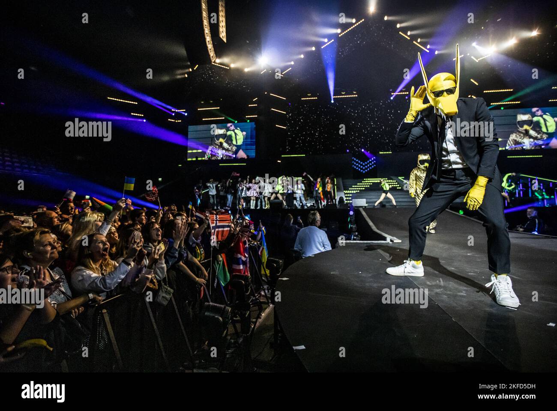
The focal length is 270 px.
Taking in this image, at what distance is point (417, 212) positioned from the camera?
2654 millimetres

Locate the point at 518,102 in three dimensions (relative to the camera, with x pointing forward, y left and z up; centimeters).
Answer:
(1622, -1433, 619)

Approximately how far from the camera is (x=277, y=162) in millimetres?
19016

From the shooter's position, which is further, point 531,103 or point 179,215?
point 531,103

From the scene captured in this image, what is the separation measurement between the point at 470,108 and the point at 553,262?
7.95 feet

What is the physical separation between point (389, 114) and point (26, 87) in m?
18.4

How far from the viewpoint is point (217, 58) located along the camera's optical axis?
16.0 m

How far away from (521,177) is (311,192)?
1087 centimetres

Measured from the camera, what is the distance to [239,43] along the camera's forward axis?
1425 centimetres

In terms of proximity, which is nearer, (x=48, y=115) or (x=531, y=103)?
(x=48, y=115)

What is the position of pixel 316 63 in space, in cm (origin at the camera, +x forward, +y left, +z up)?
(1819, -257, 952)

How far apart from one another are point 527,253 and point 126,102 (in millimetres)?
16901

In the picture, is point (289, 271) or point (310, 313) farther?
point (289, 271)

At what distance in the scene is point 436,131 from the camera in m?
2.62

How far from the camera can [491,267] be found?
2.21 metres

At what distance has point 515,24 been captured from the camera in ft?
40.4

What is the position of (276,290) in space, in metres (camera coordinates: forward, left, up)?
(2.21, 0.02, -0.70)

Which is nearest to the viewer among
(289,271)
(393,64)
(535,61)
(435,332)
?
(435,332)

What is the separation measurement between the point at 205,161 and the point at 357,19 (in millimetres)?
12875

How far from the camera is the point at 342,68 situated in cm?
1847

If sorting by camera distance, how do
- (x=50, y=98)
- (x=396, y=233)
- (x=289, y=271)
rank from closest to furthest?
(x=289, y=271) < (x=396, y=233) < (x=50, y=98)

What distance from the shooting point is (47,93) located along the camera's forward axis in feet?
29.7

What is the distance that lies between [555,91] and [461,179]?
20.0 m
